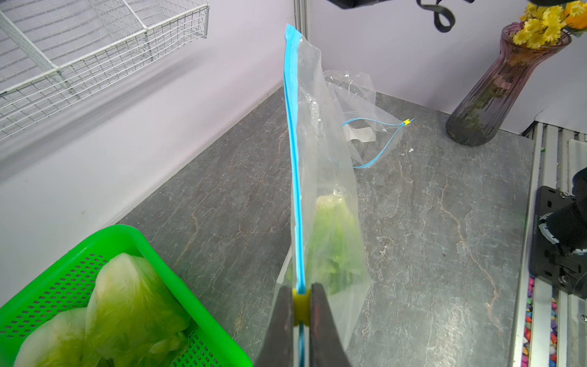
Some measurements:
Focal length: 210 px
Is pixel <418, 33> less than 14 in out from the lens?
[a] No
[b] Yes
a

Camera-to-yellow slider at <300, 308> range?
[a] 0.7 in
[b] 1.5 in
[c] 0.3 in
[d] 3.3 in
d

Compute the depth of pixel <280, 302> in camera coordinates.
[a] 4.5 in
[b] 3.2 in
b

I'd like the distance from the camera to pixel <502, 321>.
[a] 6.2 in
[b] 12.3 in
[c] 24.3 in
b

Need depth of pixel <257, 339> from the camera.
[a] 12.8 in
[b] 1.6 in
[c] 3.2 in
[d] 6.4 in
a

